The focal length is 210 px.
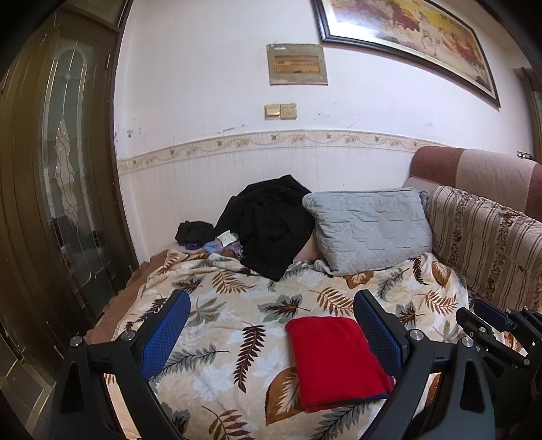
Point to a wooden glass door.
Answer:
(57, 202)

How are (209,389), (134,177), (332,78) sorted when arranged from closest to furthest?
(209,389) < (332,78) < (134,177)

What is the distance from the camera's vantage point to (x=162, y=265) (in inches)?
31.57

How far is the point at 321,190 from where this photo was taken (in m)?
1.110

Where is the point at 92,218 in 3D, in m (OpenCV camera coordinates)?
(-0.963, -0.083, 0.821)

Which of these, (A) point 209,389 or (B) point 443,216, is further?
(B) point 443,216

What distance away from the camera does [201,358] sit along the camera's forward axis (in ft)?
1.373

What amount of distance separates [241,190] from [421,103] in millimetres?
1326

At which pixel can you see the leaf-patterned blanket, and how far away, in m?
(236, 304), 0.626 m

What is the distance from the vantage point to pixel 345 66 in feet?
2.770

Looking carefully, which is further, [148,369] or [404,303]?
[404,303]

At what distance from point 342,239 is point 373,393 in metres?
0.562

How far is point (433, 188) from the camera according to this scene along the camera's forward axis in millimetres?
767

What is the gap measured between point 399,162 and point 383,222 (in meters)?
0.554

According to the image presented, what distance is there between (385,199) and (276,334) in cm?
71.7

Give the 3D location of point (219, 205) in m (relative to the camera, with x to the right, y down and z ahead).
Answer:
(-0.290, -0.159, 1.155)

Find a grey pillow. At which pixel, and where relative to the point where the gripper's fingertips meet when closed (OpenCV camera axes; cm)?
[369, 226], offset (39.9, -6.1, 64.1)

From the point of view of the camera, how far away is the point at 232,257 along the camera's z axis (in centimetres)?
85.6

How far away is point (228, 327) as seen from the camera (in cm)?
52.3

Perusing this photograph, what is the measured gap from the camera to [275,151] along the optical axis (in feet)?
3.432
